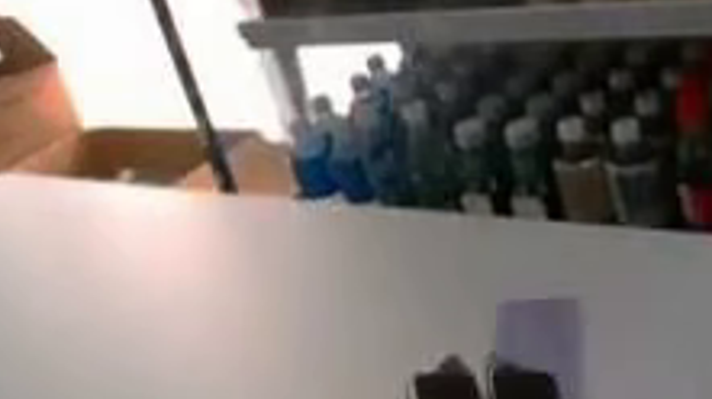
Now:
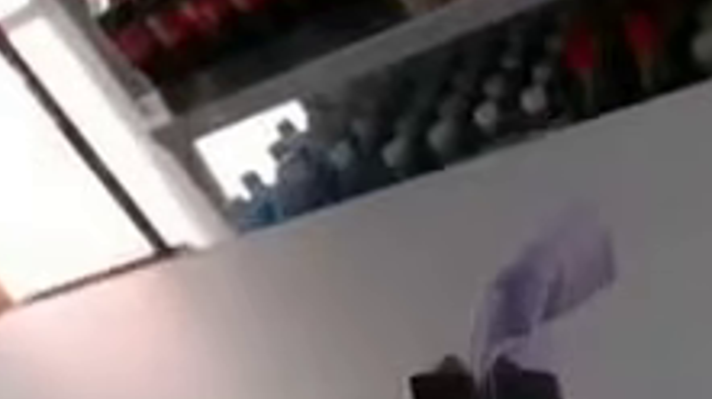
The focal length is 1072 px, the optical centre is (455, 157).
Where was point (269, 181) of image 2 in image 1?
[339, 112]
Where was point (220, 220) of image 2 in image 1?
[295, 119]
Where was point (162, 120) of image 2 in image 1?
[253, 16]
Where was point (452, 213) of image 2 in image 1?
[445, 279]
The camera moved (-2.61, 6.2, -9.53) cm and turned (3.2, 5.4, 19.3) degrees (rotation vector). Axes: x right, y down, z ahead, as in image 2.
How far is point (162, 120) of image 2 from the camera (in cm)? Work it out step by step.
Match in image 1: (253, 16)
Lens distortion: small
Without the rotation = (253, 16) rotated by (-3.2, -5.4, -19.3) degrees = (123, 166)
Disparity in y = 166 − 120 = 46 px
Pixels from centre = 166 − 157 = 9 px
Depth = (focal length × move down − pixels from centre × move ahead) ÷ disparity = (1072 × 6.2 − 9 × (-9.53)) ÷ 46 = (6646.4 − (-85.77)) ÷ 46 = 6732.17 ÷ 46 = 146.4 cm
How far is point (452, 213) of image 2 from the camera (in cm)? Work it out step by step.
Match in image 1: (445, 279)
Lens distortion: small
Without the rotation = (445, 279) rotated by (-3.2, -5.4, -19.3) degrees = (397, 353)
Disparity in y = 353 − 213 = 140 px
Pixels from centre = 353 − 157 = 196 px
Depth = (focal length × move down − pixels from centre × move ahead) ÷ disparity = (1072 × 6.2 − 196 × (-9.53)) ÷ 140 = (6646.4 − (-1867.88)) ÷ 140 = 8514.28 ÷ 140 = 60.8 cm
